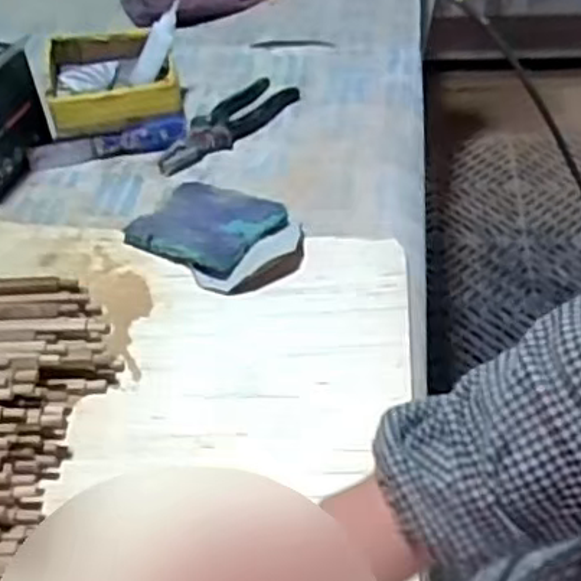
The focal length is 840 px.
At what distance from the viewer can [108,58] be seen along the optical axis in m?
0.95

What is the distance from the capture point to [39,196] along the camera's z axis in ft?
2.75

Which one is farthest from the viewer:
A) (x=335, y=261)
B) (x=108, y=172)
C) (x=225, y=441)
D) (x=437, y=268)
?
(x=437, y=268)

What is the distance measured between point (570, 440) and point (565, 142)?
164.6cm

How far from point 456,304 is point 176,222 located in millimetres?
983

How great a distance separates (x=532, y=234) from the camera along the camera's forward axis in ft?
5.70

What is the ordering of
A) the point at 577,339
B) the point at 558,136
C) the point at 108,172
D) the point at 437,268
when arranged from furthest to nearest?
1. the point at 558,136
2. the point at 437,268
3. the point at 108,172
4. the point at 577,339

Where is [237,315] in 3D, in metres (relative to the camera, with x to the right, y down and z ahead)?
(-0.044, 0.020, 0.698)

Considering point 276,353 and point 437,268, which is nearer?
point 276,353

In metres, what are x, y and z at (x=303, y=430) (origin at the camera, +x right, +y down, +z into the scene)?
(0.010, 0.101, 0.614)

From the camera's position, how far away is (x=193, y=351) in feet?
2.23

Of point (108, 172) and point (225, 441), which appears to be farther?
point (108, 172)

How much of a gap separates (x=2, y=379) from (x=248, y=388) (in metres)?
0.18

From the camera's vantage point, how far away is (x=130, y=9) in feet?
3.61

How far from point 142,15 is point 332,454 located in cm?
71.9

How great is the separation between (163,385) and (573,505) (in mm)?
359

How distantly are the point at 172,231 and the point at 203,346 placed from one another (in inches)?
5.22

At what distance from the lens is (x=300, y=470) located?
1.936 feet

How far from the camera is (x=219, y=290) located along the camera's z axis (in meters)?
0.72

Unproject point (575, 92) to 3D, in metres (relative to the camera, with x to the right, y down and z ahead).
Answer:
(0.682, -0.471, 1.970)

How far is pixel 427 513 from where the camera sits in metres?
0.38

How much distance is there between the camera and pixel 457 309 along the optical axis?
5.397 feet

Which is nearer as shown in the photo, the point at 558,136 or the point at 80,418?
the point at 80,418
